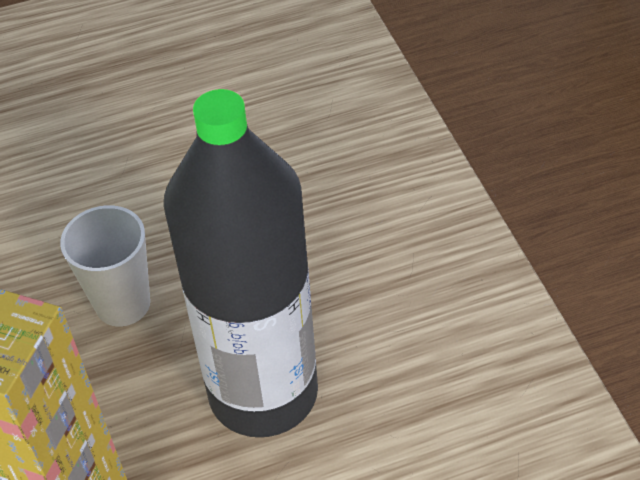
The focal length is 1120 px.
Q: What's the z-distance of the spot at pixel x=563, y=94 from the camera? Report lengths in centimeters.
A: It's about 221.7 centimeters away.
Q: Looking at this photo, is the cup at pixel x=105, y=247 or the bottle at pixel x=244, y=271 farther from where the picture was taken?
A: Probably the cup.
Q: Estimate the distance between the camera and the spot at pixel x=162, y=354. Report lengths in centimeters.
A: That's 91.8 centimeters.
Q: Compare the depth of the spot at pixel x=453, y=59 and the spot at pixel x=294, y=8; which is closer to the camera?
A: Closer: the spot at pixel x=294, y=8
